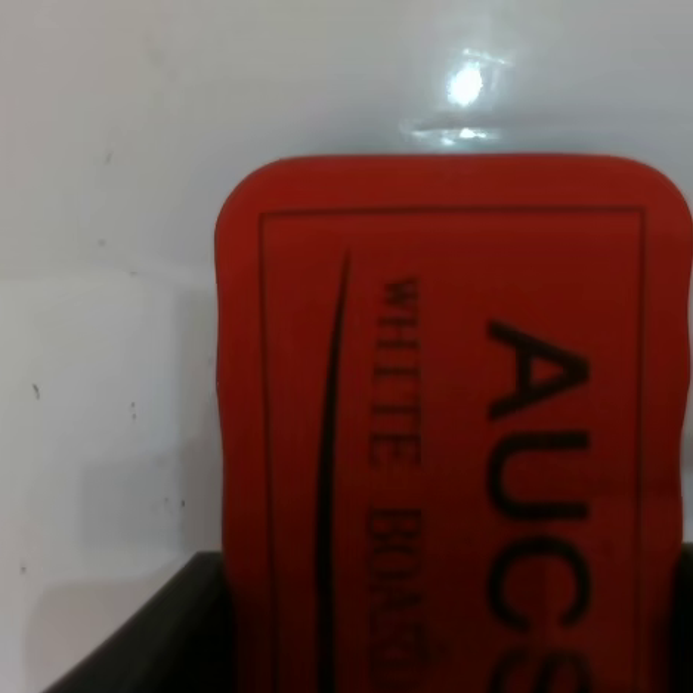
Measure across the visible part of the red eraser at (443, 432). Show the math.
Actual size ≈ 5.2 cm
Edge pixels: (222, 432), (680, 432)
Size in the image = 680 - 222 = 458 px
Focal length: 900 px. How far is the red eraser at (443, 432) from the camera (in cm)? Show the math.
Depth = focal length · actual size / size in the image = 900 · 5.2 / 458 = 10.2 cm
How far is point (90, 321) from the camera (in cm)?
12.6
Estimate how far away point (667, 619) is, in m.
0.10
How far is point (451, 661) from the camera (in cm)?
10.4
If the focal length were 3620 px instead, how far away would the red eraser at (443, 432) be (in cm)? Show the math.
Depth = focal length · actual size / size in the image = 3620 · 5.2 / 458 = 41.1 cm
